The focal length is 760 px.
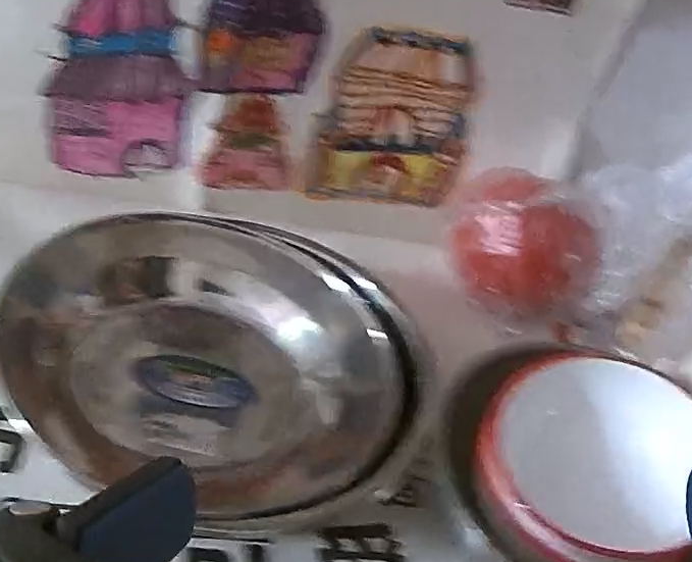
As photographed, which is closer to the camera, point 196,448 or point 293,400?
point 196,448

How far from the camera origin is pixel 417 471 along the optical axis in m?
0.297

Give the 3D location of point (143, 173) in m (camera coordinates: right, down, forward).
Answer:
(-0.109, -0.056, 0.393)

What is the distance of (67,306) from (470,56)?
0.226 meters

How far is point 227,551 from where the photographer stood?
0.822 ft

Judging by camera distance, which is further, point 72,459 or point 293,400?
point 293,400

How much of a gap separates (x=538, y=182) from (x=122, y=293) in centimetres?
20.1

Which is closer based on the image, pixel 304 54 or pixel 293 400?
pixel 293 400

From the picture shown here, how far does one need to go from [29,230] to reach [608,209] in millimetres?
290

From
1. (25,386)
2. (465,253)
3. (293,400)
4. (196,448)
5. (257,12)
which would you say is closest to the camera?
(25,386)

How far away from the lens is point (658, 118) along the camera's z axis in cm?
39.4

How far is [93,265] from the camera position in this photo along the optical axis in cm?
30.8

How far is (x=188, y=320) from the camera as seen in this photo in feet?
1.048

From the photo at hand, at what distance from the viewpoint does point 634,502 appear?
252 mm

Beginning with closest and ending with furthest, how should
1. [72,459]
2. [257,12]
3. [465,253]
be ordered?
1. [72,459]
2. [257,12]
3. [465,253]

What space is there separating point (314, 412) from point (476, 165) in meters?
0.176

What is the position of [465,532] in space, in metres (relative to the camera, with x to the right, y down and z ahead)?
(0.035, 0.077, 0.221)

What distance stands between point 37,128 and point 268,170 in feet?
0.412

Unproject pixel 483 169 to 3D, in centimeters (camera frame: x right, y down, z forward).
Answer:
(7.4, -6.0, 40.3)

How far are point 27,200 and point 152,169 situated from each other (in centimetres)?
6.9

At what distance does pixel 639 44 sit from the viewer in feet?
1.205

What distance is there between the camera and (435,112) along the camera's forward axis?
15.13 inches

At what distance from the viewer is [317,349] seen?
1.044 feet
